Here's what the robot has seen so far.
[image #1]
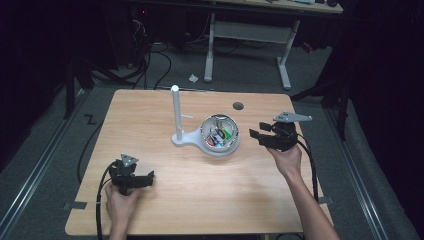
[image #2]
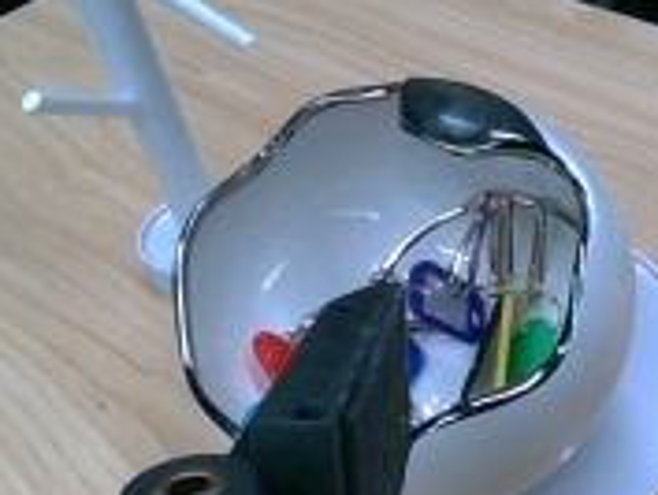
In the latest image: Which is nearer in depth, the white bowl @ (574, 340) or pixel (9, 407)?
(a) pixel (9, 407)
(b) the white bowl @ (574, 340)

(b)

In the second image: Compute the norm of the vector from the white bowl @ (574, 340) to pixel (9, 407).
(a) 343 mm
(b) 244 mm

(b)

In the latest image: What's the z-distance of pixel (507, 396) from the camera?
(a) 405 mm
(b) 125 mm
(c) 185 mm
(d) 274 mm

(c)

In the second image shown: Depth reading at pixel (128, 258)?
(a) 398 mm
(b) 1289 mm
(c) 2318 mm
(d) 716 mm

(a)

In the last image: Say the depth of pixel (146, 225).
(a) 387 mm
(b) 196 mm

(a)

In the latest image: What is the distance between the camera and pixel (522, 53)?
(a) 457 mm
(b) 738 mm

(a)

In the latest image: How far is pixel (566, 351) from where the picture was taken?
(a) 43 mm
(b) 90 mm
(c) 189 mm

(c)

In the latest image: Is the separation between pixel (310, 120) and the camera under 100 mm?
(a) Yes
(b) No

(b)

